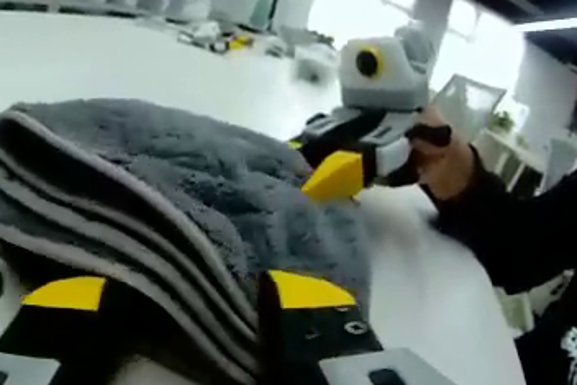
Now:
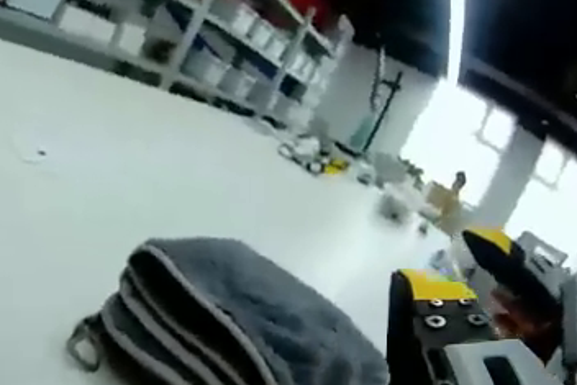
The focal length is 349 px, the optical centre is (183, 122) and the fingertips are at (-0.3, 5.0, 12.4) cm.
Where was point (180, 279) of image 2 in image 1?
[51, 139]
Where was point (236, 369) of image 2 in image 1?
[160, 233]
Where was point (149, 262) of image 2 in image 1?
[13, 131]
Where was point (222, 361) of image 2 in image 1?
[139, 225]
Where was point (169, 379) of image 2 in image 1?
[81, 262]
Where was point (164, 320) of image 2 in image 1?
[52, 194]
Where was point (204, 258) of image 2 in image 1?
[91, 119]
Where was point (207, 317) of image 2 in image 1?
[95, 174]
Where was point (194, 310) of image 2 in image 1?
[79, 171]
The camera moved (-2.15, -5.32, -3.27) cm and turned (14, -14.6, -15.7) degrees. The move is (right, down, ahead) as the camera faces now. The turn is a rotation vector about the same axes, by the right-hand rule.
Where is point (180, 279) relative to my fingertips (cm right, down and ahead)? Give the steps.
Same point in image 1: (51, 139)
Lens distortion: too large to triangulate
Depth ≈ 16.9 cm
Right of the camera ≈ -0.2 cm
Down from the camera ≈ 8.2 cm
Offset = (right, down, depth) - fingertips = (-0.2, 8.2, 16.9) - (-0.3, 5.0, 12.4) = (0.1, 3.2, 4.5) cm
Would closing now pinch that exact spot? no
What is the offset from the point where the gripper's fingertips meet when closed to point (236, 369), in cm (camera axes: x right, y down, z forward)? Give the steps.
Same point in image 1: (160, 233)
Lens distortion: too large to triangulate
Depth ≈ 13.7 cm
Right of the camera ≈ 2.6 cm
Down from the camera ≈ 12.0 cm
Offset = (right, down, depth) - fingertips = (2.6, 12.0, 13.7) - (-0.3, 5.0, 12.4) = (2.9, 7.0, 1.3) cm
Would closing now pinch that exact spot? no
